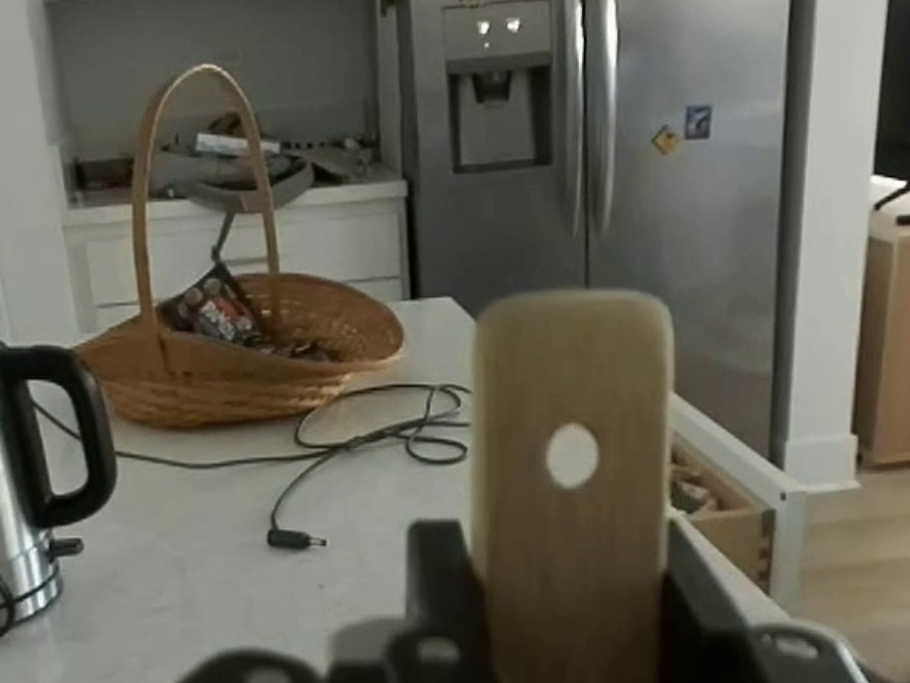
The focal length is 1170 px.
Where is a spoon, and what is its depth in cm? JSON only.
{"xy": [574, 579], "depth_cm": 14.4}
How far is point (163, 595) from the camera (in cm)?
83.3
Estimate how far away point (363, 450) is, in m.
1.07
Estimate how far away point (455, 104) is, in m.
2.66
